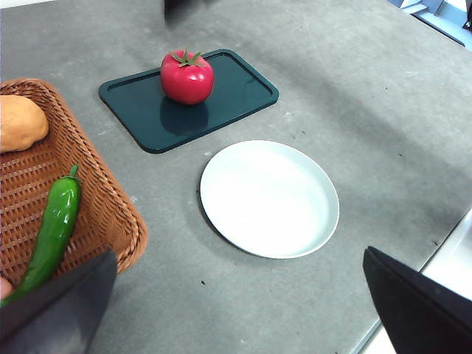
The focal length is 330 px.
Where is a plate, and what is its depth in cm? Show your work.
Position in the image: (270, 198)
Edges: (201, 177), (337, 222)
Span in the image = √((337 − 201)² + (222 − 177)²) = 143 px
True span ≈ 18.8 cm
Distance from the camera = focal length × true span / span in the image = 330 × 18.8 / 143 = 43.4 cm
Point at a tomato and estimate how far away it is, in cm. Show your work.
Position in the image: (188, 76)
Edges: (160, 71), (213, 82)
Span in the image = √((213 − 160)² + (82 − 71)²) = 54 px
True span ≈ 8.0 cm
Distance from the camera = focal length × true span / span in the image = 330 × 8.0 / 54 = 48.9 cm
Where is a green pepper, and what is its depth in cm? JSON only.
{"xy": [51, 228], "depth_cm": 33.7}
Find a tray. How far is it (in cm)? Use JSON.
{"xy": [236, 93], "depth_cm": 58.4}
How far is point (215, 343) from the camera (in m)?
0.337
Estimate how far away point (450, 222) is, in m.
0.493
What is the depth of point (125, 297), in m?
0.348
